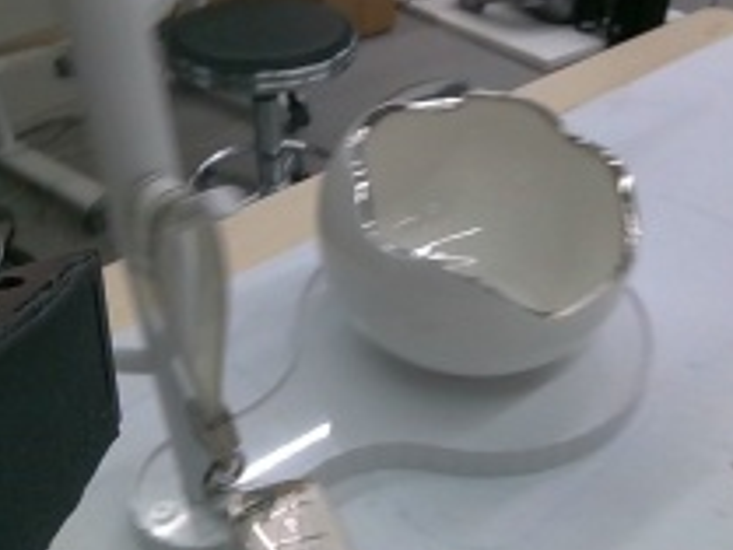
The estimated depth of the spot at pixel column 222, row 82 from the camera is 115.9 cm.
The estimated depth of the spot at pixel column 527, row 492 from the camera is 30.2 cm.
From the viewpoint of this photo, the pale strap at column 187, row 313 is 23.0 cm away.
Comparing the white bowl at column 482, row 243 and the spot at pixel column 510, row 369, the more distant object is the white bowl at column 482, row 243.
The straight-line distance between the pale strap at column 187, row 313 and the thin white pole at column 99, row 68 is 7.8 cm.
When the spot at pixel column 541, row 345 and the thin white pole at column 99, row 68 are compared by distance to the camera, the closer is the thin white pole at column 99, row 68.
